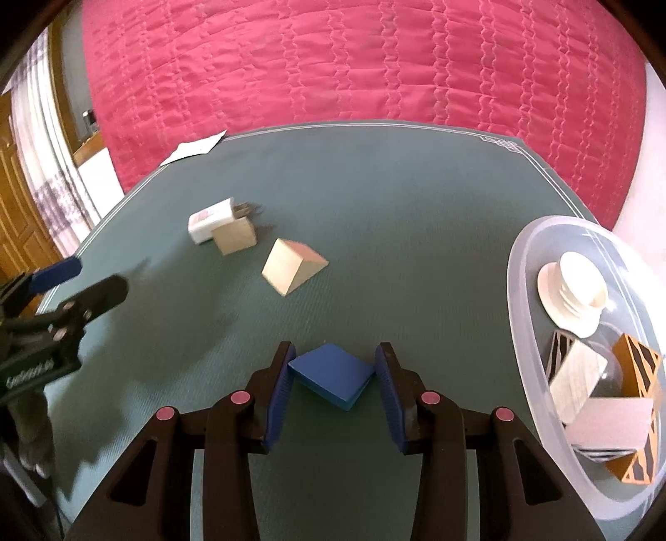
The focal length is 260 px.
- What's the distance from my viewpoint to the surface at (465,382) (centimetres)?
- about 11.2 cm
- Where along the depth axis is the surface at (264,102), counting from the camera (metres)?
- about 0.442 m
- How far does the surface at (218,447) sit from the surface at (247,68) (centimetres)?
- about 62.2 cm
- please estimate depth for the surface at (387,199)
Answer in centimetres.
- about 22.5 cm
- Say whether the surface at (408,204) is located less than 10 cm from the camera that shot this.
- no
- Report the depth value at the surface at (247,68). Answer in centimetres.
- about 38.5 cm
